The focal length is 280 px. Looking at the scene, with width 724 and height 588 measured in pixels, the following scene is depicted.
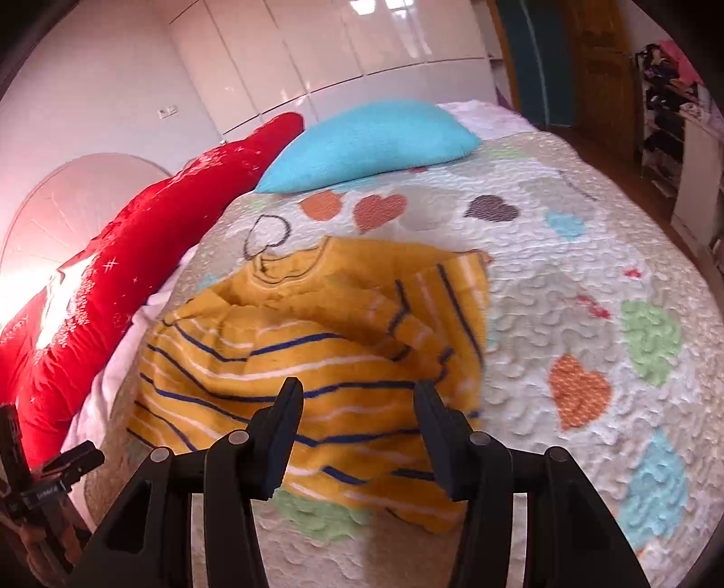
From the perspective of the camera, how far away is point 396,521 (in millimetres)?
144

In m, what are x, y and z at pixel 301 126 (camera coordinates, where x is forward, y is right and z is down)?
(1.004, -0.244, -0.813)

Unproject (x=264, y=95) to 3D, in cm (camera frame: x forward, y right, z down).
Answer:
(151.8, -68.8, -161.4)

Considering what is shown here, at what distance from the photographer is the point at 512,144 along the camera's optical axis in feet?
1.421

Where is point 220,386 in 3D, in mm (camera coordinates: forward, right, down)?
(215, -119, 65)

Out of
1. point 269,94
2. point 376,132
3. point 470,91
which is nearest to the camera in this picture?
point 376,132

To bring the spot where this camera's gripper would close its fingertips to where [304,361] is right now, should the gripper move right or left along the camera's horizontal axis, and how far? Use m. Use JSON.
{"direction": "left", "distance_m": 0.039}

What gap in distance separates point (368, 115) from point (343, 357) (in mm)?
462

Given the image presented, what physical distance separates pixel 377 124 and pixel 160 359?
492 millimetres

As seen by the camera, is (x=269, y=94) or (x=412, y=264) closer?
(x=412, y=264)

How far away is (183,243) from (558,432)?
2.521ft

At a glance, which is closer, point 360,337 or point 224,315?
point 360,337

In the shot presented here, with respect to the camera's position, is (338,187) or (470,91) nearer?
(338,187)

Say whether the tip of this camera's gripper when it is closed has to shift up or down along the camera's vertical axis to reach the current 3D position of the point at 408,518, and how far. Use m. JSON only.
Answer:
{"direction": "down", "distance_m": 0.090}

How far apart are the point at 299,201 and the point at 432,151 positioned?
265mm

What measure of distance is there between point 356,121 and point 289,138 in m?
0.656

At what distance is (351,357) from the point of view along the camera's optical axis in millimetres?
191

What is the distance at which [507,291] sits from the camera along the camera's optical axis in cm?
23.3

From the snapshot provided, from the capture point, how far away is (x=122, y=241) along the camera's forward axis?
1.491 ft

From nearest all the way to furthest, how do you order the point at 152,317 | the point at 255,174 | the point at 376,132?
1. the point at 376,132
2. the point at 152,317
3. the point at 255,174

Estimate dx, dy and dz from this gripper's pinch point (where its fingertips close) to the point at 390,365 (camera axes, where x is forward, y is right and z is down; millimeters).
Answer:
(57, 22, 0)

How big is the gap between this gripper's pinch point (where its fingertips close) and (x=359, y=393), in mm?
48

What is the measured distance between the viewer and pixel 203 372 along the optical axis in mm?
230

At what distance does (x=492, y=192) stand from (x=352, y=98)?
1.741 m

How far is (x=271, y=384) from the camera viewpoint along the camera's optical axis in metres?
0.201

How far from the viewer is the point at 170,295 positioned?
48.9cm

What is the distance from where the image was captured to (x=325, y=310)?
240 millimetres
